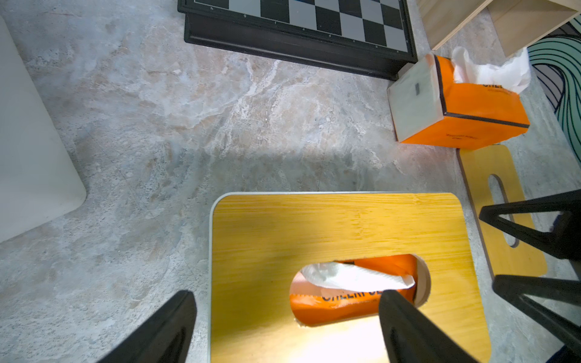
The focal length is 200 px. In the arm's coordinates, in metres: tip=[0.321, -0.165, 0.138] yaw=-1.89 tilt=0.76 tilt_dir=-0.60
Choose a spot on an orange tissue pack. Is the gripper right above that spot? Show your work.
Orange tissue pack: pixel (329, 309)
Spot straight below the gripper: (270, 282)
Offset right in the image ≈ 0.044 m
Offset up in the image ≈ -0.019 m
Image right, in the arm's axes = (cos(yaw), sin(yaw)) = (cos(-1.89), sin(-1.89)) = (-0.314, -0.949)
Image up, in the arm's axes = (-sin(yaw), cos(yaw)) = (0.949, -0.314)
Move = offset right × image right + offset up × image up = 0.044 × (-0.314, -0.949) + (-0.019) × (0.949, -0.314) = (-0.032, -0.036) m
New position = tip + move = (0.321, -0.165) + (-0.032, -0.036) = (0.289, -0.201) m
Distance to move = √((-0.032)² + (-0.036)²) = 0.048 m
Lined up (within 0.02 m)? 0.048 ≥ 0.02, so no
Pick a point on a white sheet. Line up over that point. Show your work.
White sheet: pixel (352, 278)
Spot straight below the gripper: (270, 282)
Offset right in the image ≈ 0.062 m
Offset up in the image ≈ 0.000 m
Image right, in the arm's axes = (cos(yaw), sin(yaw)) = (cos(-1.89), sin(-1.89)) = (-0.314, -0.949)
Image up, in the arm's axes = (-sin(yaw), cos(yaw)) = (0.949, -0.314)
Move = offset right × image right + offset up × image up = 0.062 × (-0.314, -0.949) + 0.000 × (0.949, -0.314) = (-0.019, -0.059) m
New position = tip + move = (0.321, -0.165) + (-0.019, -0.059) = (0.302, -0.224) m
Distance to move = √((-0.019)² + (-0.059)²) = 0.062 m
Lined up already (within 0.02 m)? 0.062 ≥ 0.02, so no
